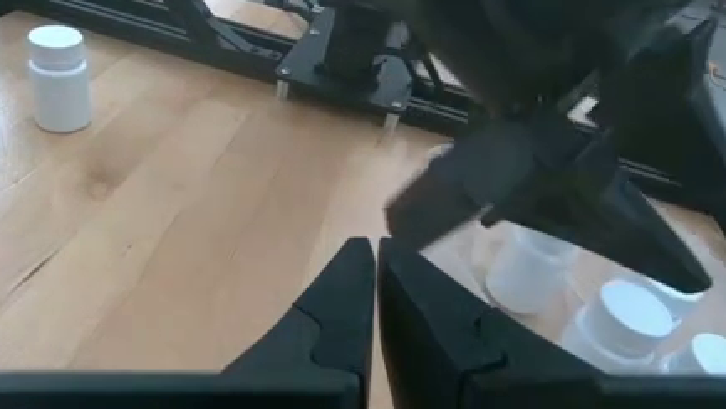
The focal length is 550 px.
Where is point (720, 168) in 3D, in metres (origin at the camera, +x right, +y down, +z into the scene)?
(0.147, -0.015, 0.236)

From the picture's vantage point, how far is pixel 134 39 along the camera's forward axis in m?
0.519

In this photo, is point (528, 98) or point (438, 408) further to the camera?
point (528, 98)

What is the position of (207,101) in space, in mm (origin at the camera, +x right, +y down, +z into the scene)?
(-138, -91, 472)

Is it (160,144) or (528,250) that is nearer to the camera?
(528,250)

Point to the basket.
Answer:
(723, 326)

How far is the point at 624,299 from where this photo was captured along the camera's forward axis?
0.960 ft

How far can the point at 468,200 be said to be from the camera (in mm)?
178

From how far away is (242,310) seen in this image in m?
0.313

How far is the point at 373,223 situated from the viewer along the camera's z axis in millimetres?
400

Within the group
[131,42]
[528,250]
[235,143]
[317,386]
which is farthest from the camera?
[131,42]

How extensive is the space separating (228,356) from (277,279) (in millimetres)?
63

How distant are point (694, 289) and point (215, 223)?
266mm

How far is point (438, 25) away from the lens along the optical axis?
0.734ft

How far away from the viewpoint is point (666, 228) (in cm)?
21.3

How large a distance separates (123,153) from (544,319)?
1.040 feet

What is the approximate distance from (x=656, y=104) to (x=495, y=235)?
192 millimetres

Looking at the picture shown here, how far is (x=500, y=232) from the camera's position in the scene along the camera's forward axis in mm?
426
